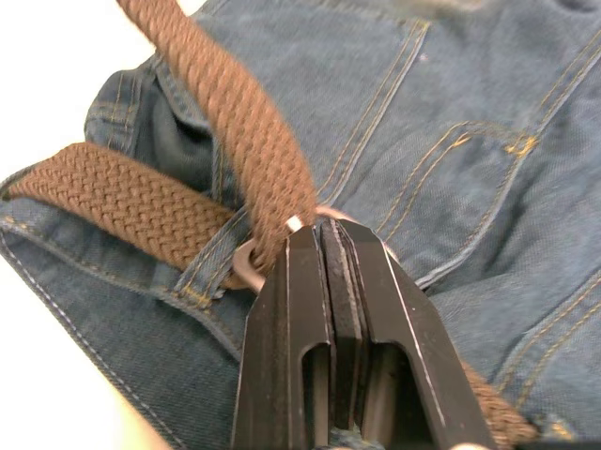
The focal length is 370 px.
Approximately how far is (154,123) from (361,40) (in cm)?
14.6

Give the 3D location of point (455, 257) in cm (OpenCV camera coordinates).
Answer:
(6.5, 1.4, 15.3)

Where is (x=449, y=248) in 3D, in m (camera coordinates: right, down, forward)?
(0.063, 0.011, 0.156)

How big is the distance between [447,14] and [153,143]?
215mm

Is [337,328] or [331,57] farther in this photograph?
[331,57]

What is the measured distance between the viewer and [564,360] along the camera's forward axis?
0.410ft

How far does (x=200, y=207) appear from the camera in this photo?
11.8 cm

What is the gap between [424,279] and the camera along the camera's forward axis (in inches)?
5.71

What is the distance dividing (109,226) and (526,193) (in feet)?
0.585

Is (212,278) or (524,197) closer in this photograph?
(212,278)

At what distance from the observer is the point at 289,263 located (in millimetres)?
70

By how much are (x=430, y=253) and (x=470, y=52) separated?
0.152 m

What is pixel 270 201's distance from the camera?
0.095 m

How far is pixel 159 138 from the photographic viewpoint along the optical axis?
0.172 m

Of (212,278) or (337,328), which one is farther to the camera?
(212,278)

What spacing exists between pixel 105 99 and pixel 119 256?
0.081 metres

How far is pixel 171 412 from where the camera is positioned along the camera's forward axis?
122 millimetres

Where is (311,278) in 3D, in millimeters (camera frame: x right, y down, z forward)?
(2, 10, 67)

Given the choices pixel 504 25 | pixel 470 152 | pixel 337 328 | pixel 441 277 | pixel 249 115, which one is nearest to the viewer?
pixel 337 328

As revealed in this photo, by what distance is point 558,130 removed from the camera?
19.6 cm

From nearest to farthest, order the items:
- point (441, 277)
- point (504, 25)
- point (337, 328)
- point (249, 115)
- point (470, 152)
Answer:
1. point (337, 328)
2. point (249, 115)
3. point (441, 277)
4. point (470, 152)
5. point (504, 25)

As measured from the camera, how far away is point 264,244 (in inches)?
3.76

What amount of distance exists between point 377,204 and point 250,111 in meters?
0.087
